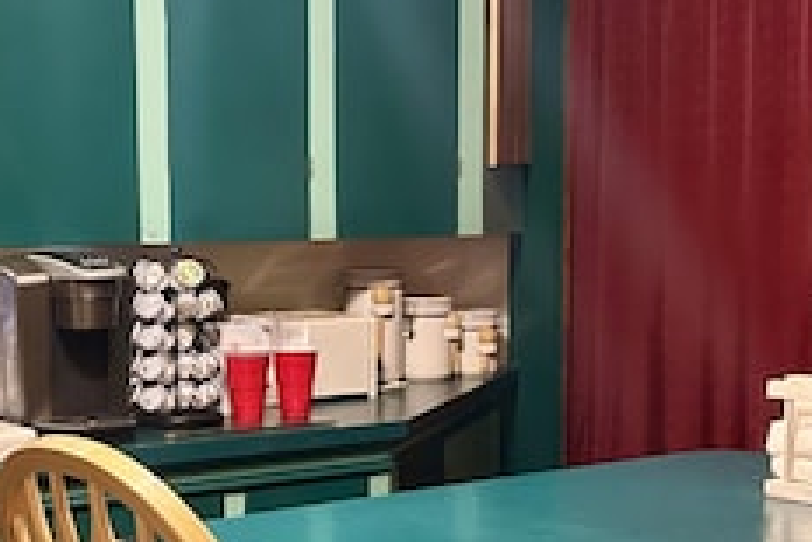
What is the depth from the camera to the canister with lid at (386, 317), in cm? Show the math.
Opposite edges: (382, 270), (381, 389)
Physical size parallel to the image plane ≈ 24.9 cm
Apparent size = sqrt((382 - 381)^2 + (389 - 270)^2) = 119 px
Focal length ≈ 1710 px
Distance from the camera = focal length * physical size / apparent size = 1710 * 24.9 / 119 = 357.8 cm
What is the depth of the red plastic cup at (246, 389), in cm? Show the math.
Opposite edges: (246, 348), (246, 430)
Physical size parallel to the image plane ≈ 14.2 cm
Apparent size = 430 - 348 = 82 px
Distance from the camera = focal length * physical size / apparent size = 1710 * 14.2 / 82 = 296.1 cm
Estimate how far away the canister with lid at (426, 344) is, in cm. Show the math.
Opposite edges: (429, 295), (430, 381)
Physical size parallel to the image plane ≈ 18.3 cm
Apparent size = sqrt((430 - 429)^2 + (381 - 295)^2) = 86 px
Distance from the camera = focal length * physical size / apparent size = 1710 * 18.3 / 86 = 363.9 cm
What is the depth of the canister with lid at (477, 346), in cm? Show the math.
Opposite edges: (480, 307), (480, 376)
Physical size parallel to the image plane ≈ 15.1 cm
Apparent size = 376 - 307 = 69 px
Distance from the camera = focal length * physical size / apparent size = 1710 * 15.1 / 69 = 374.2 cm
